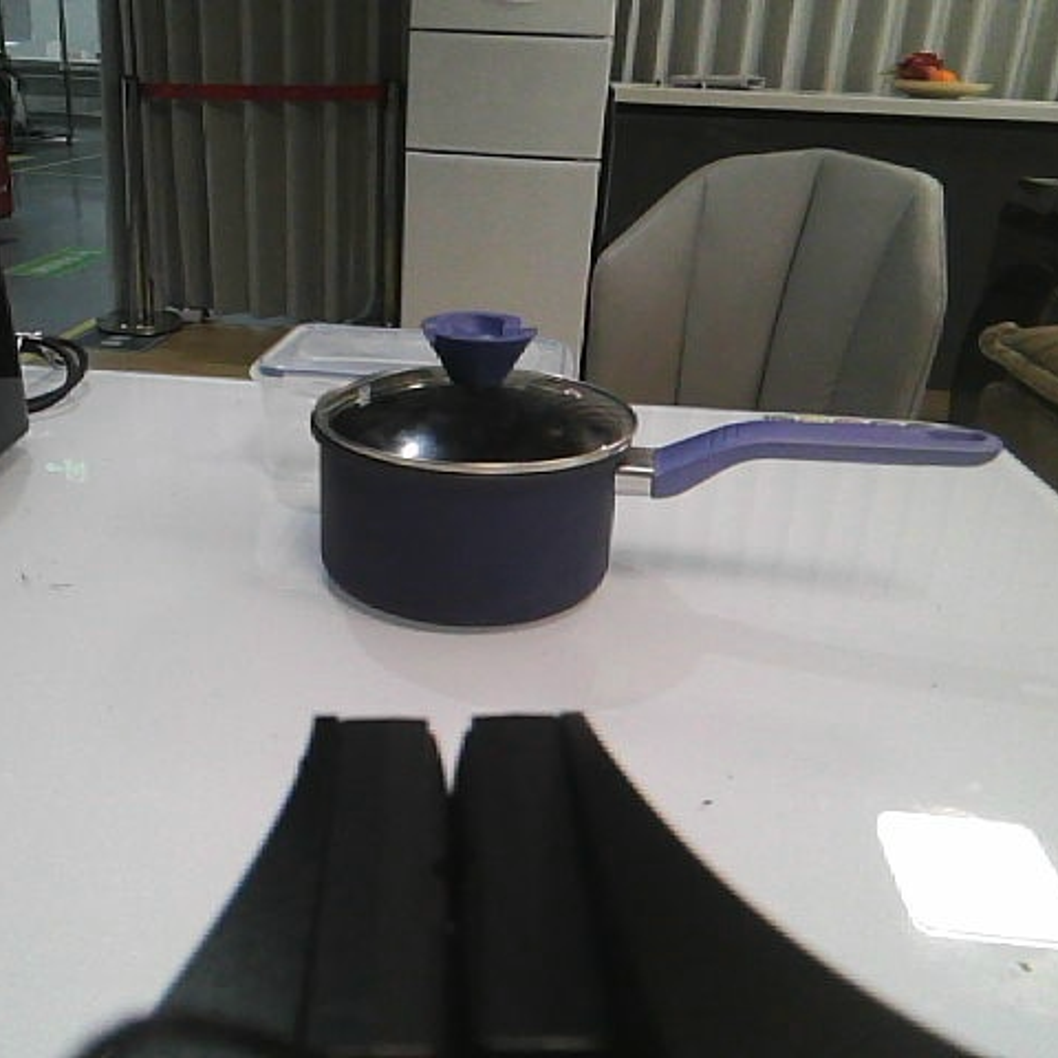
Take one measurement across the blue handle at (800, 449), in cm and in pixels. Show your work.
Real size ~ 16.5 cm
Endpoints: (652, 464), (981, 431)
Apparent size = sqrt((981 - 652)**2 + (464 - 431)**2) = 331 px
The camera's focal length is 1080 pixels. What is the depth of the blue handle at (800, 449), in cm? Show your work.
Depth = focal length * real size / apparent size = 1080 * 16.5 / 331 = 53.8 cm
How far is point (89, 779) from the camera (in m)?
0.426
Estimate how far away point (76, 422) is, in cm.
82.7
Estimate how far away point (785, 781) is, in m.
0.444
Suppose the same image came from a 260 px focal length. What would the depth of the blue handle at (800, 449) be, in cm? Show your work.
Depth = focal length * real size / apparent size = 260 * 16.5 / 331 = 13.0 cm
